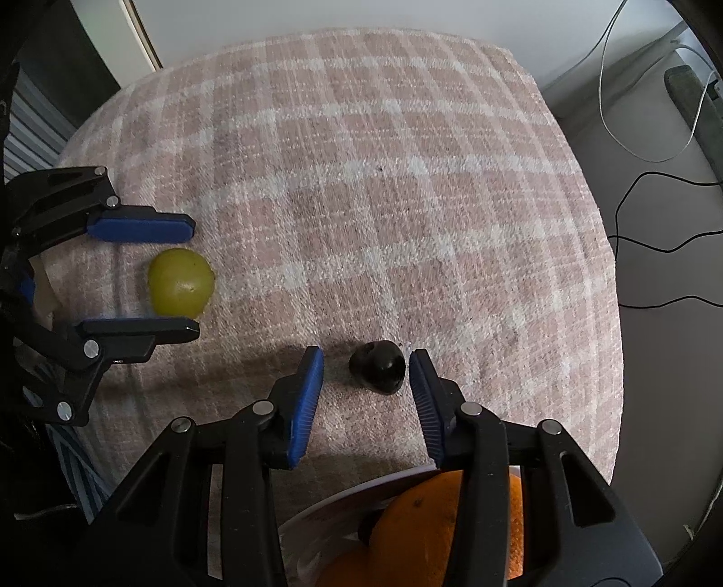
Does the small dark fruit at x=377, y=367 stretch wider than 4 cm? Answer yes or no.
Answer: No.
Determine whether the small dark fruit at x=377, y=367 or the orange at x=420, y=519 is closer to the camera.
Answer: orange
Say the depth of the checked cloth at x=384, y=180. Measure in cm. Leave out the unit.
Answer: 14.1
